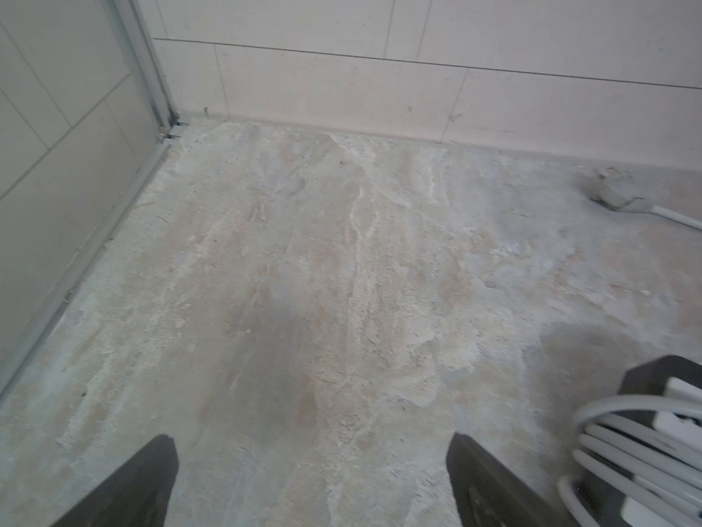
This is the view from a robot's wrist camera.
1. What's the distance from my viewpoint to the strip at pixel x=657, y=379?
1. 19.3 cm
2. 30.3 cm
1
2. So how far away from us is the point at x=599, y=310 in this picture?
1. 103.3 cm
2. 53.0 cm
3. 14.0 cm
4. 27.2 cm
4
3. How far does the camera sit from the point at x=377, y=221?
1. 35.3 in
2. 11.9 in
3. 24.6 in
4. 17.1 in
2
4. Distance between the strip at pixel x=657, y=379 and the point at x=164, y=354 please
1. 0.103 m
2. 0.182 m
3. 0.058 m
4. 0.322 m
4
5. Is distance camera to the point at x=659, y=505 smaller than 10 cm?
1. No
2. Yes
1
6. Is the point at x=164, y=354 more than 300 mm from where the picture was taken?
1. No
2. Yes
1
